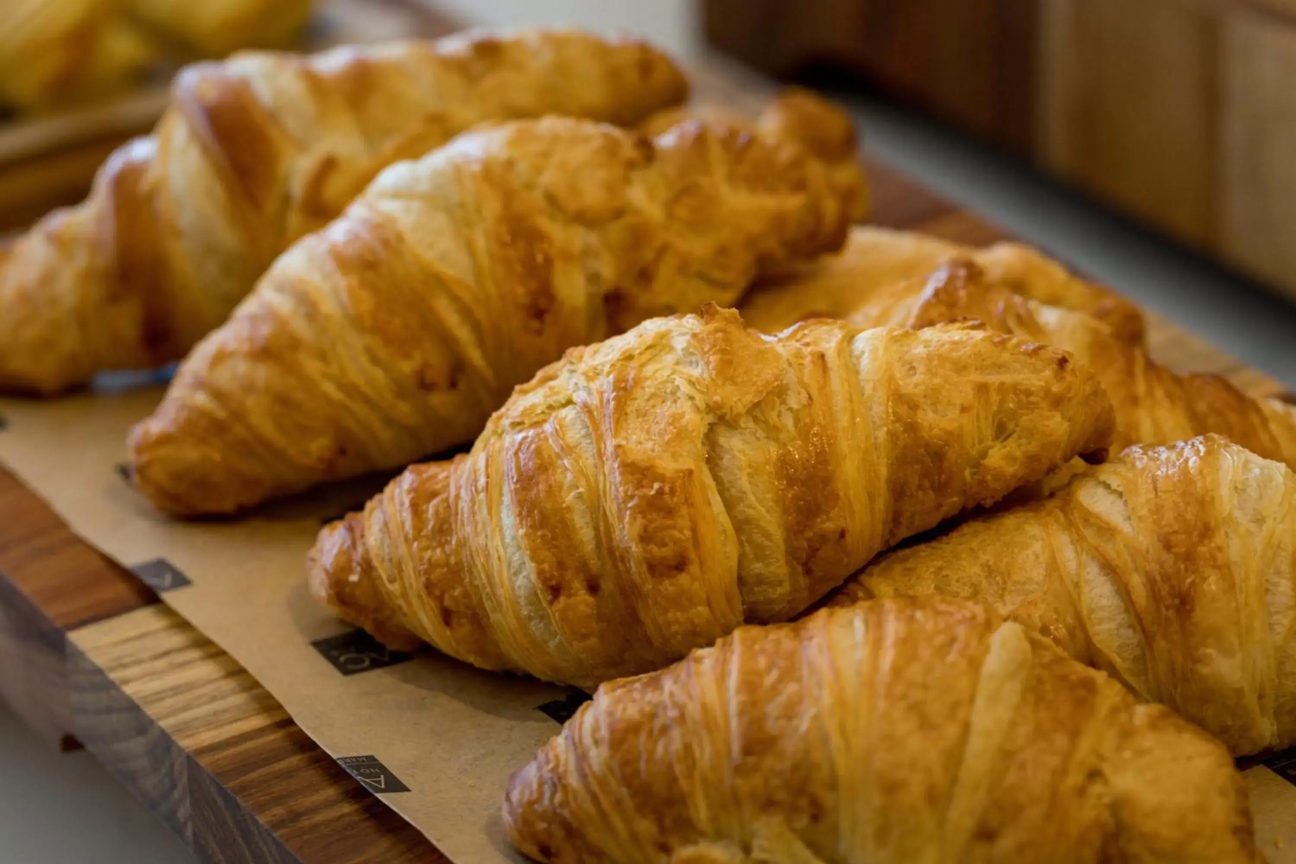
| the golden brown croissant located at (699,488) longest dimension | 135 mm |
